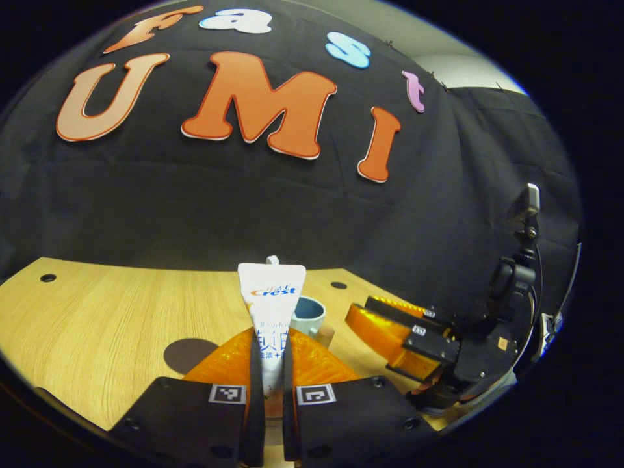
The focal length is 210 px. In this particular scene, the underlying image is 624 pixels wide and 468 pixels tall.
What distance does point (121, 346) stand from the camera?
161mm

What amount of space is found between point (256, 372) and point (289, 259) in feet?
1.811

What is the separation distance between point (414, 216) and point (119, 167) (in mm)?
1034

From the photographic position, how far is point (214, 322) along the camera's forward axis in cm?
32.3

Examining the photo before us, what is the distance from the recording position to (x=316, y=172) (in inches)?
21.83

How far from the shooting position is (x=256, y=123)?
0.421m

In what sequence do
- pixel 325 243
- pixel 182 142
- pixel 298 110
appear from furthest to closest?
pixel 325 243 → pixel 298 110 → pixel 182 142

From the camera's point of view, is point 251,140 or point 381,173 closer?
point 251,140

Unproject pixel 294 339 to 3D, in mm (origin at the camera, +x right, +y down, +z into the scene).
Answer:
(-9, 77, 118)

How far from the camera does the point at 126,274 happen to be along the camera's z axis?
0.351 meters

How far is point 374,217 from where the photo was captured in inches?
29.17

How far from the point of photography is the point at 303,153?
0.516 m

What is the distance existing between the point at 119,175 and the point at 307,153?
0.474 metres

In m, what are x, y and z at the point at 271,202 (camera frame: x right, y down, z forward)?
(-0.104, -0.094, 0.531)

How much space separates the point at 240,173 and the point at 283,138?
0.151 metres

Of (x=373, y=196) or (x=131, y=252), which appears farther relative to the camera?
(x=373, y=196)

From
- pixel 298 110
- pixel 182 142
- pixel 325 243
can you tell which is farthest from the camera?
pixel 325 243

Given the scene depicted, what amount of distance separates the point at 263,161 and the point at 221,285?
370 mm

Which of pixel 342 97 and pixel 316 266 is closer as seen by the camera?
pixel 342 97

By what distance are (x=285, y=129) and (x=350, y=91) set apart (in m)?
0.284

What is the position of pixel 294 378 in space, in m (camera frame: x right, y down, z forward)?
(-0.004, 0.078, 0.077)

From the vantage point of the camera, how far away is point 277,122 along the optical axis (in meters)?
0.449

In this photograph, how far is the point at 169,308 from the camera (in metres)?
0.308
